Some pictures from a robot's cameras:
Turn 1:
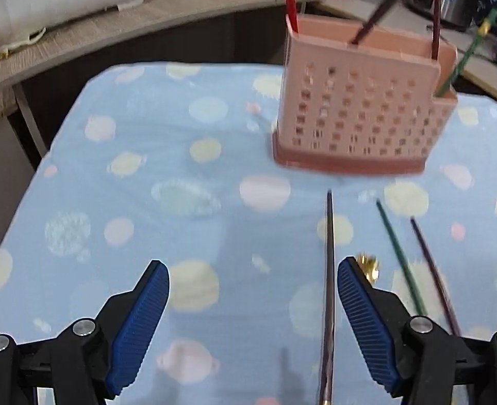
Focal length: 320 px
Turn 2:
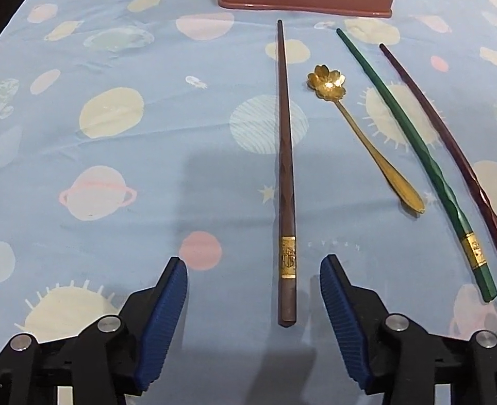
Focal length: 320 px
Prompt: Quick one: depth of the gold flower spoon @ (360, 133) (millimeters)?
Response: The gold flower spoon @ (360, 133) is at a depth of 185mm.

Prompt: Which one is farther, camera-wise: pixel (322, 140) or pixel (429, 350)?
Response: In this photo, of pixel (322, 140) and pixel (429, 350), the more distant one is pixel (322, 140).

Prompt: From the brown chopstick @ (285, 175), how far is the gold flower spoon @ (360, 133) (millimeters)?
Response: From the brown chopstick @ (285, 175) to the gold flower spoon @ (360, 133) it is 60mm.

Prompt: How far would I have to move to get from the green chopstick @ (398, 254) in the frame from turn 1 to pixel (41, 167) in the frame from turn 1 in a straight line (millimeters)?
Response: The actual distance between the green chopstick @ (398, 254) in the frame from turn 1 and pixel (41, 167) in the frame from turn 1 is close to 403mm.

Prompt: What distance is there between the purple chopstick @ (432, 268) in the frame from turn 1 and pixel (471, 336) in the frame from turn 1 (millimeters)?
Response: The purple chopstick @ (432, 268) in the frame from turn 1 and pixel (471, 336) in the frame from turn 1 are 79mm apart.

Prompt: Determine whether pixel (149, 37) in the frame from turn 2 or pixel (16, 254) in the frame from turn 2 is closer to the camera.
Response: Comparing pixel (149, 37) in the frame from turn 2 and pixel (16, 254) in the frame from turn 2, the smaller distance from the camera belongs to pixel (16, 254) in the frame from turn 2.

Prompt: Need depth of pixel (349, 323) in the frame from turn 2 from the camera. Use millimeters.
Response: Along the camera's viewing axis, pixel (349, 323) in the frame from turn 2 is 85mm out.

